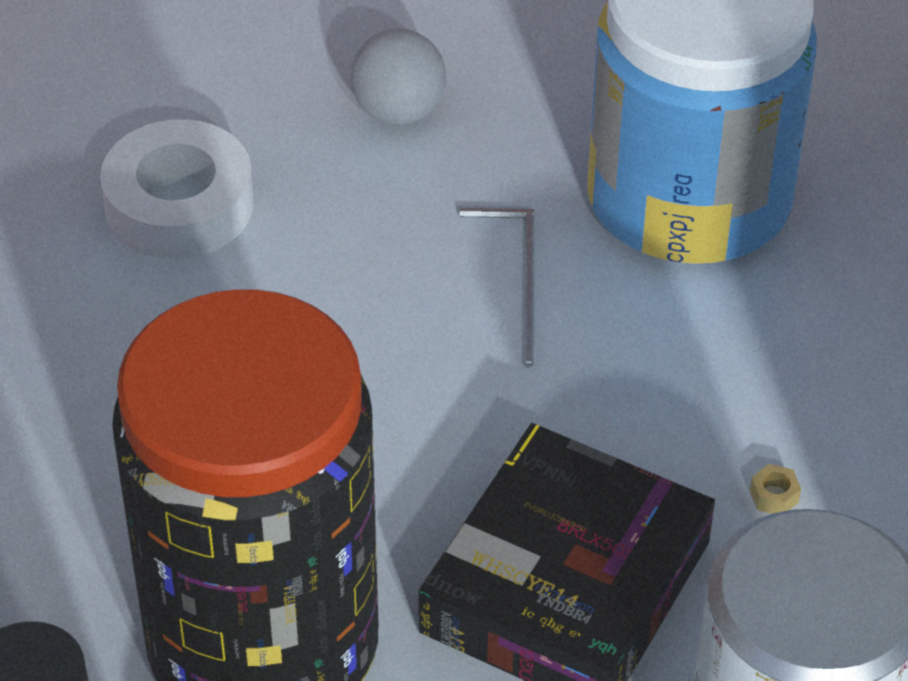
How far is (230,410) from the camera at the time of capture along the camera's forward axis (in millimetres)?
768

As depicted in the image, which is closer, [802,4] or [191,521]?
[191,521]

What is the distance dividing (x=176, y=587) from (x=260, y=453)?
7.1cm

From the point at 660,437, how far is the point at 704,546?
0.056 metres

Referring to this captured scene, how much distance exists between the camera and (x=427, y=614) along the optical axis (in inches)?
34.58

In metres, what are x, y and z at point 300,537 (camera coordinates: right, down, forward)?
(-0.048, 0.061, 0.780)

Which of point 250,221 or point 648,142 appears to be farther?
point 250,221

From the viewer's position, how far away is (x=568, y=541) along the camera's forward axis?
2.897 feet

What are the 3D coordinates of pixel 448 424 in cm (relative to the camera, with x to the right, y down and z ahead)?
(-0.2, 3.2, 95.3)

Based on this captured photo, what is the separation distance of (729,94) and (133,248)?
0.248m

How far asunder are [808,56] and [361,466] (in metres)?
0.275

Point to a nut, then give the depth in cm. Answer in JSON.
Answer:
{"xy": [777, 480], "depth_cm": 93.1}

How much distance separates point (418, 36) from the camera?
3.413 feet

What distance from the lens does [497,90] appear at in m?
1.073

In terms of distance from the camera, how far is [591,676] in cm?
85.3

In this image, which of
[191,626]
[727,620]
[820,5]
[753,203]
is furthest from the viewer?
[820,5]

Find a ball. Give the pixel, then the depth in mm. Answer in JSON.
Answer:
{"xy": [398, 77], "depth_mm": 1029}

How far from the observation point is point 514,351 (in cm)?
97.7

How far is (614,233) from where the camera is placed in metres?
1.008
